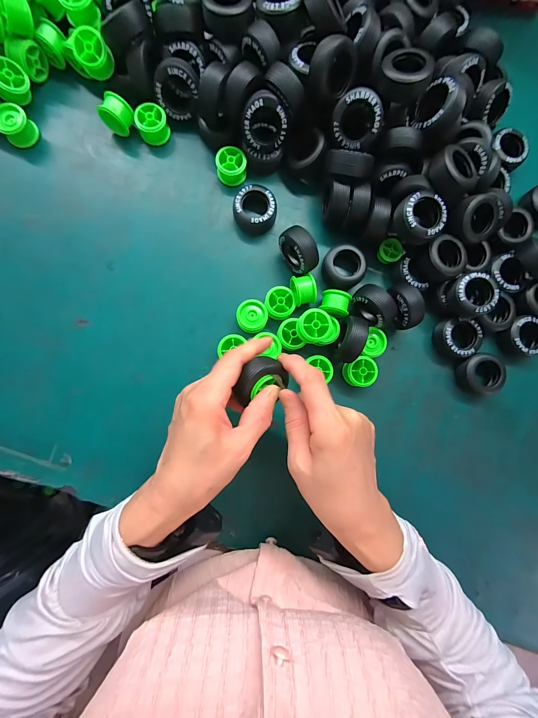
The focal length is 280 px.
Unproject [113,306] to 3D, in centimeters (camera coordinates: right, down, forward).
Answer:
(-17.2, -5.8, 31.3)

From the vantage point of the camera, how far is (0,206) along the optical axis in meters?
0.318

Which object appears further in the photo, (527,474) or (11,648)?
(527,474)

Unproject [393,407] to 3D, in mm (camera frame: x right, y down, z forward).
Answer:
(148, 58, 337)

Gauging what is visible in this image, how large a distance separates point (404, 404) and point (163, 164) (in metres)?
0.404

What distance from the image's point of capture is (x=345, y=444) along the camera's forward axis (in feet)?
0.670

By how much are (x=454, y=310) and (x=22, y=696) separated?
19.36 inches

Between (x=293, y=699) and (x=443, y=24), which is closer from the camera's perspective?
(x=293, y=699)

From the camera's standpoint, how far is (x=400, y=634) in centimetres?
24.5

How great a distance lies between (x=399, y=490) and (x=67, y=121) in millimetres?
575

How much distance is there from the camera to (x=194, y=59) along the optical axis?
302 millimetres

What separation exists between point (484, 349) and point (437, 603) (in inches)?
10.78

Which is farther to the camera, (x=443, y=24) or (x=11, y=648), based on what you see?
(x=443, y=24)

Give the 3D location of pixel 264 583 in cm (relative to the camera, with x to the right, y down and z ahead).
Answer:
(-0.4, 21.2, 26.7)

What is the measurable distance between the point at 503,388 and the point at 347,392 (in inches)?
7.38

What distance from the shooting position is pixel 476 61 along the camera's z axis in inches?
11.87

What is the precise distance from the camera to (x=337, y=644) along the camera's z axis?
195 millimetres

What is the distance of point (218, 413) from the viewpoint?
0.209 m

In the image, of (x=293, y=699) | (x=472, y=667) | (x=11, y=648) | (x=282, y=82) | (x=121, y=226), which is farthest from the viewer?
(x=121, y=226)

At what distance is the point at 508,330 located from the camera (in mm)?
333

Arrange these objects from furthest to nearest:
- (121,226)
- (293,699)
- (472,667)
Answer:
(121,226), (472,667), (293,699)

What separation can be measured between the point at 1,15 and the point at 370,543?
0.593 metres

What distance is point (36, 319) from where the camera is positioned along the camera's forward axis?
0.303 m
